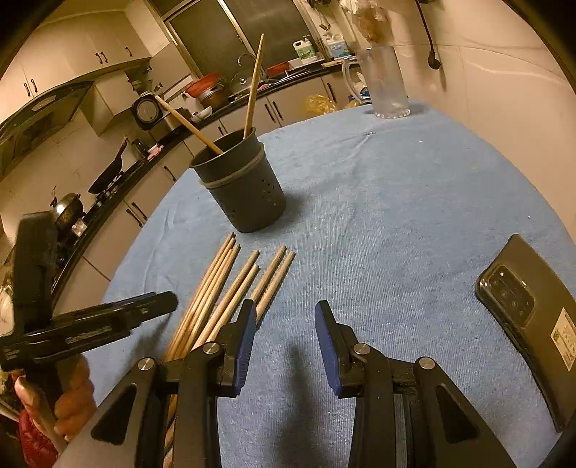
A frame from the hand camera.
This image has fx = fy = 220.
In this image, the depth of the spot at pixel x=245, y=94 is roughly 1.558 metres.
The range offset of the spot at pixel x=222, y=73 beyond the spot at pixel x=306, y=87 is 0.392 metres.
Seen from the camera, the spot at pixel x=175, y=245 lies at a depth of 0.319 metres.
